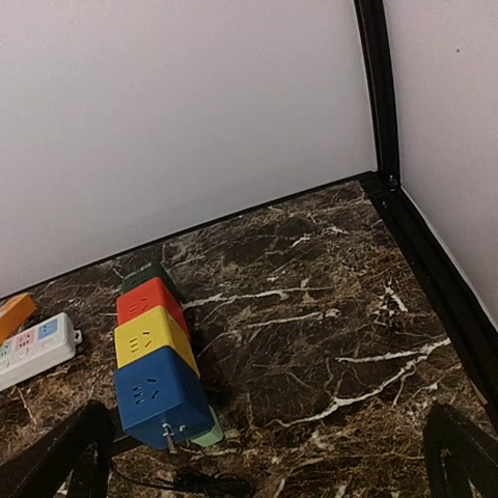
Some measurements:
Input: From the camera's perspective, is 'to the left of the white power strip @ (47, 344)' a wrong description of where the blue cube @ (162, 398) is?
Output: yes
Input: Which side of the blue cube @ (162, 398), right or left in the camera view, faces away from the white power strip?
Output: right
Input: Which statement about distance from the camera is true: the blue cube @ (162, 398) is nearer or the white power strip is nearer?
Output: the blue cube is nearer
